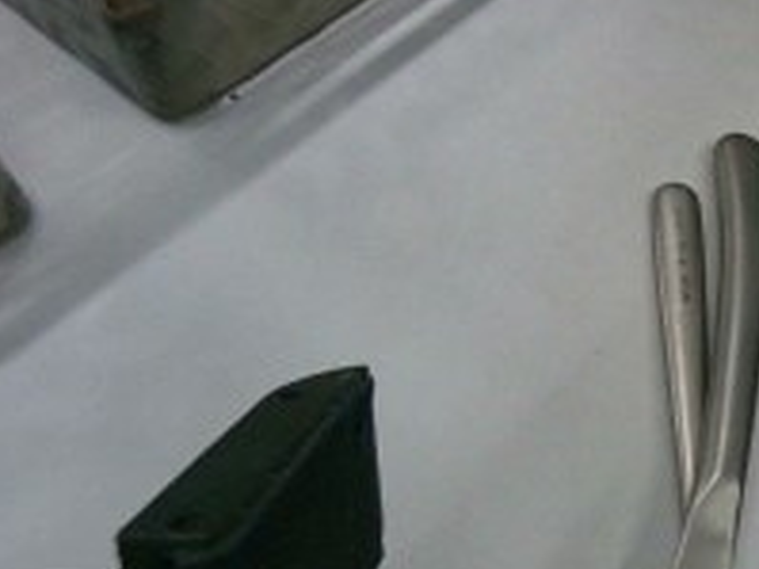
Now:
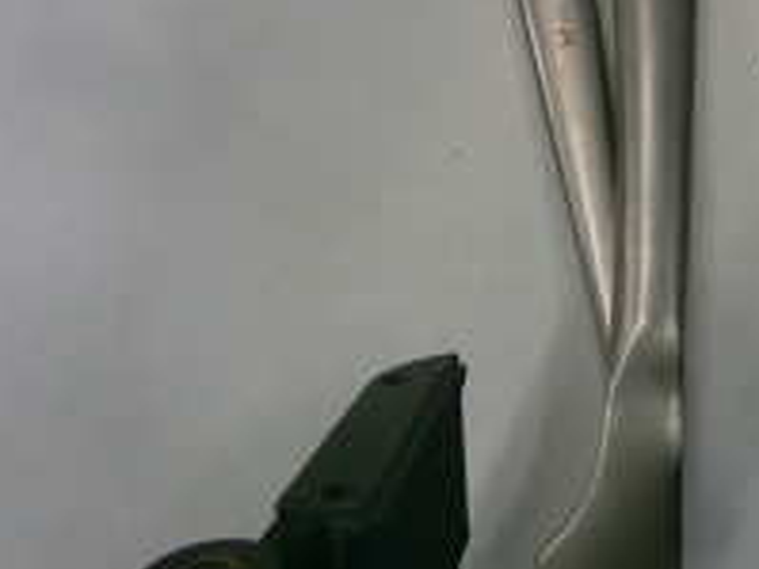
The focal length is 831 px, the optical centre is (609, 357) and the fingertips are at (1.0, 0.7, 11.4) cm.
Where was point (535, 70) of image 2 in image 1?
[660, 314]
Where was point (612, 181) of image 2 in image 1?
[703, 389]
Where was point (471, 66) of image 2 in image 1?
[618, 301]
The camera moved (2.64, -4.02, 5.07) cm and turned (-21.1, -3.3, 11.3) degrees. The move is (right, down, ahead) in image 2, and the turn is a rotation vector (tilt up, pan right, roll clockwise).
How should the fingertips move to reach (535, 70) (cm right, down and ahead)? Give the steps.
Match in image 1: (660, 314)
Lens distortion: small
With the camera's turn undone = (660, 314) rotated by (21.1, 3.3, -11.3) degrees = (673, -29)
Parallax in x = 673 - 535 = 138 px
Pixels from centre = 673 - 609 = 64 px
Depth = (focal length · move right - pixels from centre · move ahead) / parallax = (831 · 2.64 - 64 · 5.07) / 138 = (2193.84 - 324.48) / 138 = 1869.36 / 138 = 13.5 cm
Right of the camera = (x - centre x) · depth / focal length = (535 - 609) · 13.5 / 831 = -1.2 cm
Down from the camera = (y - centre y) · depth / focal length = (70 - 357) · 13.5 / 831 = -4.7 cm
From the fingertips = (right, down, depth) - fingertips = (-1.2, -4.7, 13.5) - (1.0, 0.7, 11.4) = (-2.2, -5.4, 2.1) cm
Between the fingers? no
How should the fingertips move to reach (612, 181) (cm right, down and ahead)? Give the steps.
Match in image 1: (703, 389)
Lens distortion: small
With the camera's turn undone = (703, 389) rotated by (21.1, 3.3, -11.3) degrees = (732, 47)
Parallax in y = 47 - 181 = -134 px
Pixels from centre = 47 - 357 = -310 px
Depth = (focal length · move down - pixels from centre · move ahead) / parallax = (831 · (-4.02) - (-310) · 5.07) / (-134) = (-3340.62 - (-1571.7)) / (-134) = -1768.92 / (-134) = 13.2 cm
Right of the camera = (x - centre x) · depth / focal length = (612 - 609) · 13.2 / 831 = 0.0 cm
Down from the camera = (y - centre y) · depth / focal length = (181 - 357) · 13.2 / 831 = -2.8 cm
From the fingertips = (right, down, depth) - fingertips = (0.0, -2.8, 13.2) - (1.0, 0.7, 11.4) = (-1.0, -3.5, 1.8) cm
Between the fingers? no
